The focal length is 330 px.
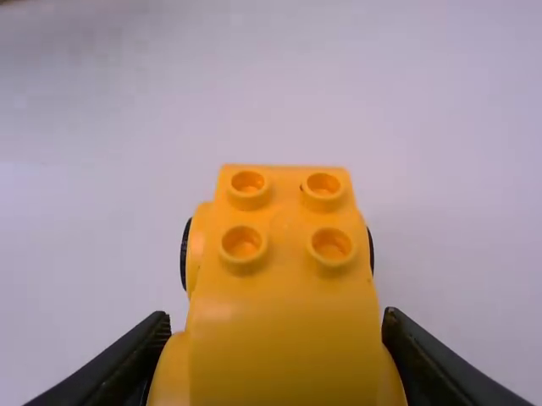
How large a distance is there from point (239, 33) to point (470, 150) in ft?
0.640

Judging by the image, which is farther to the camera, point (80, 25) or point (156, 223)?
point (80, 25)

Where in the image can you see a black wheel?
[183,253]

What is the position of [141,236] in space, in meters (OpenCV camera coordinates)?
(-0.074, 0.017, 0.187)

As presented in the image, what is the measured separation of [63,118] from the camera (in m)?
0.243

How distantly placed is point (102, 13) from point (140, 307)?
28.7cm

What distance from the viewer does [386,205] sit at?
17.9 cm

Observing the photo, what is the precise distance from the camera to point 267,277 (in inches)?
2.43

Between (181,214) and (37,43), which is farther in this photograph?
(37,43)

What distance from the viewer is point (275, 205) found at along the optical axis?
0.245 feet

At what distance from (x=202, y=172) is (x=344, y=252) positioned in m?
0.151

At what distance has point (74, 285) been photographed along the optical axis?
0.581 feet

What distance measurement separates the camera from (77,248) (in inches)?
7.40

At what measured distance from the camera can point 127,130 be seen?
9.03 inches

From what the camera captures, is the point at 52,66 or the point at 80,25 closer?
the point at 52,66

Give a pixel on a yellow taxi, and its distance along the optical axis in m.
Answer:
(284, 337), 0.057 m

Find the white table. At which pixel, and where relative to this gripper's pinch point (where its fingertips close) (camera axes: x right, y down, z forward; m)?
(457, 128), offset (0.111, -0.082, 0.103)

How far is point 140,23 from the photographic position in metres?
0.293

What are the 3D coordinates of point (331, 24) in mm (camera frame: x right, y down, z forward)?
(47, -144, 261)

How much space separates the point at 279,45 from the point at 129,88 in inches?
4.72
